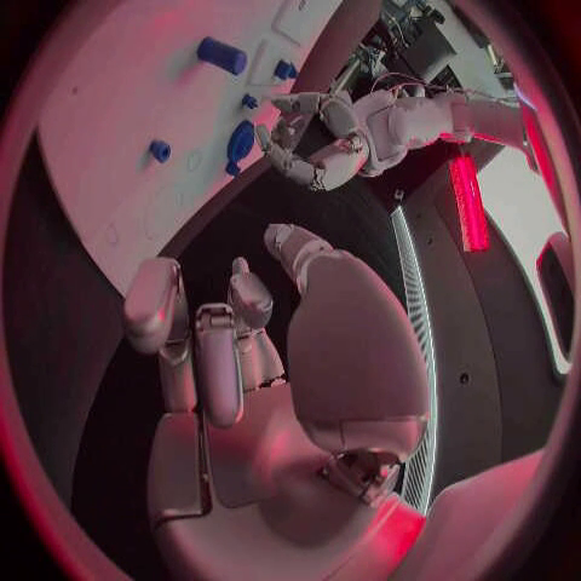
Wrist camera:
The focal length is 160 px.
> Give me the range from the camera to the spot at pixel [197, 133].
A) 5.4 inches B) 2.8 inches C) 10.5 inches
A
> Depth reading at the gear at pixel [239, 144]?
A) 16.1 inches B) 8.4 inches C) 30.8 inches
B
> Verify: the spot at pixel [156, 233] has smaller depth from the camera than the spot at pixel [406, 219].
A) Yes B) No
A
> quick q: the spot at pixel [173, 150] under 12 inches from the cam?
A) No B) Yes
B
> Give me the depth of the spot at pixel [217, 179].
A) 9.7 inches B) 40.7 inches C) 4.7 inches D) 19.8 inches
A
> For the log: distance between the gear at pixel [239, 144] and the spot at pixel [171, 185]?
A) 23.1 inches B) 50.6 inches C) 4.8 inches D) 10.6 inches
C
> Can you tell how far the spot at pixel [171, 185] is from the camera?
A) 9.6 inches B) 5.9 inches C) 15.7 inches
B
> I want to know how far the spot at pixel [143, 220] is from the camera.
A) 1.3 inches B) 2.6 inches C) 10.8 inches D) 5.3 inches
D
